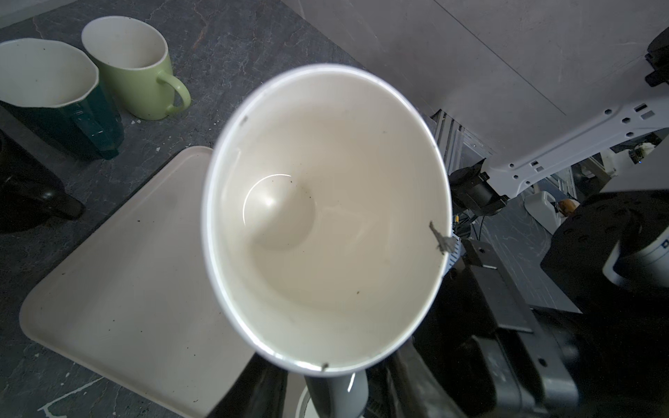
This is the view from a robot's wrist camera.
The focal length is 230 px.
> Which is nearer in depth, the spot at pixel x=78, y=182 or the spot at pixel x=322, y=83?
The nearer one is the spot at pixel x=322, y=83.
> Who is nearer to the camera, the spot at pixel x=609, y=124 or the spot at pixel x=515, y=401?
The spot at pixel x=515, y=401, it seems.
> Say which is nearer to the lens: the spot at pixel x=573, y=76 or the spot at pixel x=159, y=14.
The spot at pixel x=159, y=14 is closer.
